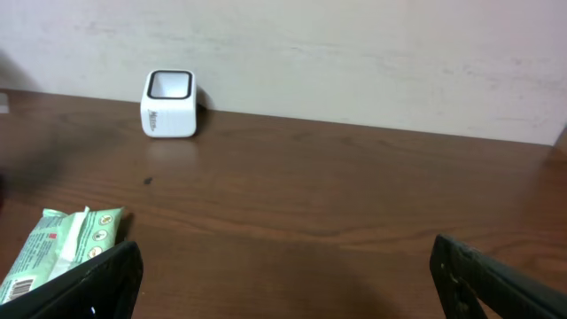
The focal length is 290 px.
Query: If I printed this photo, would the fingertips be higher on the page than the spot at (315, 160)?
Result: no
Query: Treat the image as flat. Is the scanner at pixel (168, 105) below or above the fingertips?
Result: above
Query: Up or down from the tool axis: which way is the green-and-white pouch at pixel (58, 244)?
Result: down
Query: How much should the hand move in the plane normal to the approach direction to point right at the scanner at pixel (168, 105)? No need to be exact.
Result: 19 centimeters to the left, 4 centimeters down
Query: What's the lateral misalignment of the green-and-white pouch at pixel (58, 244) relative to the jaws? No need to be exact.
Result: 20 centimeters to the left
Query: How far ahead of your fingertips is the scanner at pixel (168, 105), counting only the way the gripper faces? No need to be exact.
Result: 39 centimeters
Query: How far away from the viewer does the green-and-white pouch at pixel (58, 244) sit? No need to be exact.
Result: 26 centimeters
